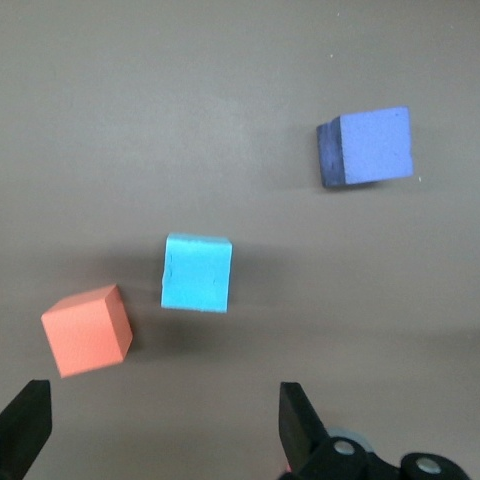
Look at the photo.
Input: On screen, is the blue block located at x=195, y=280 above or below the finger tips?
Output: In the photo, the blue block located at x=195, y=280 is above the finger tips.
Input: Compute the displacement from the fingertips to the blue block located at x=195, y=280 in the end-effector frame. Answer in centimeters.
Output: About 1.4 centimeters right, 1.5 centimeters up and 17.9 centimeters forward.
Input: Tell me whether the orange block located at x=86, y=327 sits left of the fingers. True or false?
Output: true
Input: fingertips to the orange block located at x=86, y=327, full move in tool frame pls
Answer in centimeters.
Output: In the end effector's own frame, reaching the orange block located at x=86, y=327 takes a move of 8.3 centimeters left, 2.7 centimeters down and 17.7 centimeters forward.
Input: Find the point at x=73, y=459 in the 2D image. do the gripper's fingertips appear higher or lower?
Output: In the 2D image, the gripper's fingertips appear higher than the point at x=73, y=459.
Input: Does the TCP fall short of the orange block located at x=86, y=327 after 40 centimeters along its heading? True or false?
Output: false
